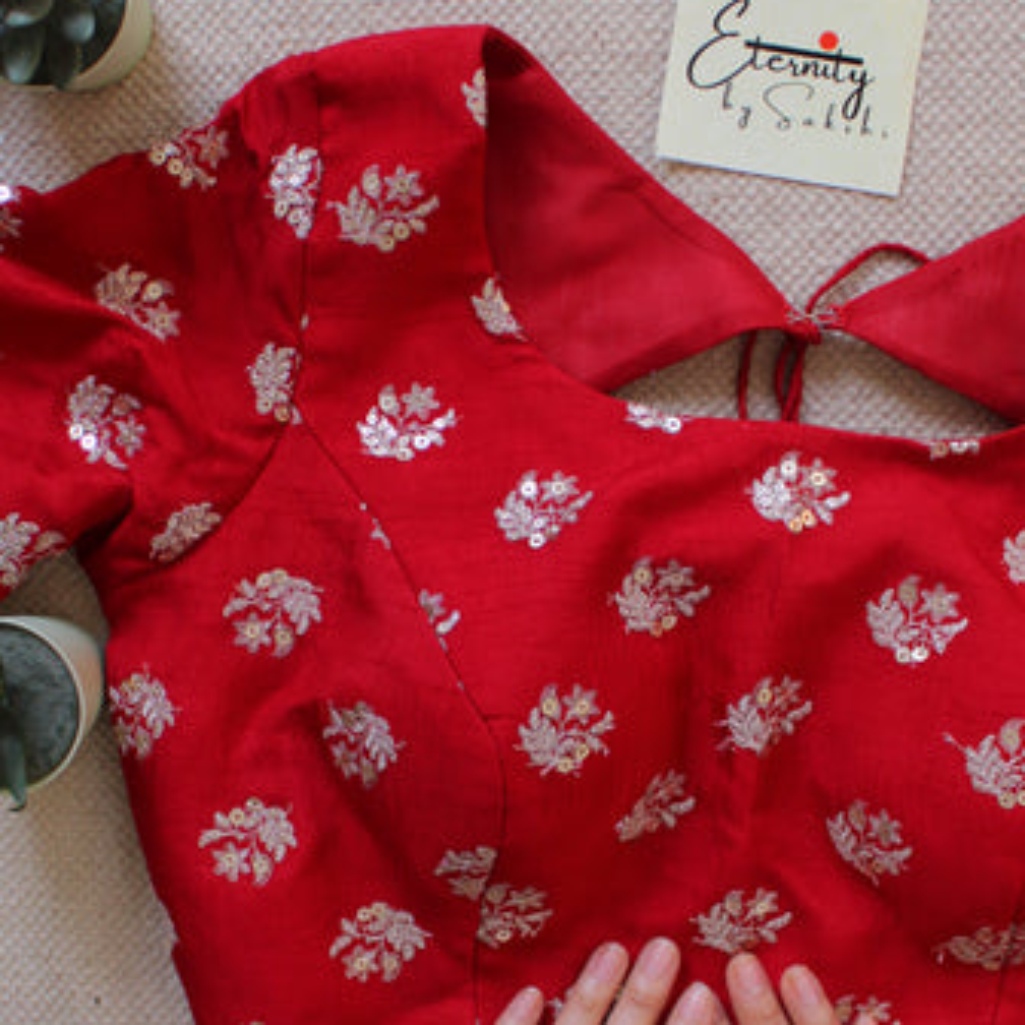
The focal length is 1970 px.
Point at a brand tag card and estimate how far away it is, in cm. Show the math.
Pixel: (791, 74)
Edge pixels: (669, 53), (913, 93)
Size in pixels = √((913 - 669)² + (93 - 53)²) = 247 px
Physical size ≈ 8.3 cm
Distance from the camera = focal length · physical size / size in pixels = 1970 · 8.3 / 247 = 66.2 cm
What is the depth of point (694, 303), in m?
0.628
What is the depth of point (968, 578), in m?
0.597
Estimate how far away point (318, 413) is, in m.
0.614
